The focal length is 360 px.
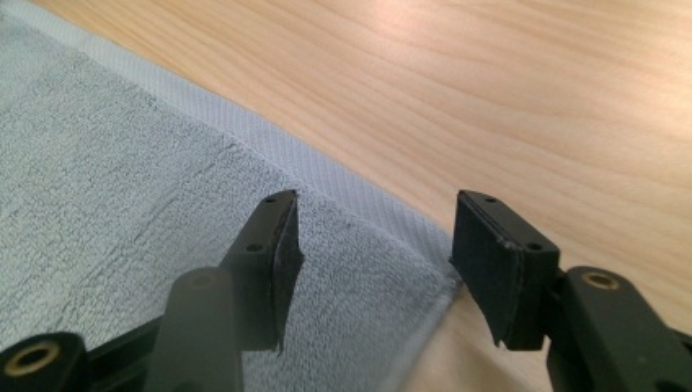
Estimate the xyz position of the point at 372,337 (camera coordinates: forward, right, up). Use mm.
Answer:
(94, 8, -37)

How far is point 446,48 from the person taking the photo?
0.170 metres

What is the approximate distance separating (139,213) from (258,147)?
53 mm

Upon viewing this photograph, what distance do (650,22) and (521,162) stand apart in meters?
0.100

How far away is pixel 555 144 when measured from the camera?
13.9 centimetres

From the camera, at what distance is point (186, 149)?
0.519 ft

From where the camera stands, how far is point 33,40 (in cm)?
21.6

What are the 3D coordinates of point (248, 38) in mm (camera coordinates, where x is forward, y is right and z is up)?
(194, -52, 87)

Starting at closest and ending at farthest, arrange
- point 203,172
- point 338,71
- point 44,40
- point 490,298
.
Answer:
point 490,298 < point 203,172 < point 338,71 < point 44,40

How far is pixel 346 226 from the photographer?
116mm

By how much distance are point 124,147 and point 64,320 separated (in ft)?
0.270

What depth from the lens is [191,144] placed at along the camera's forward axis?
160 millimetres

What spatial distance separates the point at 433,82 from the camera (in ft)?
0.530

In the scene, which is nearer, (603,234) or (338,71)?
(603,234)

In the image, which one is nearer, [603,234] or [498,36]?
[603,234]

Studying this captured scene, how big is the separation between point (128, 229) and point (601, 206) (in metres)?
0.174

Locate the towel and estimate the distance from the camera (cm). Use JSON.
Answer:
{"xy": [123, 164], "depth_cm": 15.9}

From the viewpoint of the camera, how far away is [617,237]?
119mm
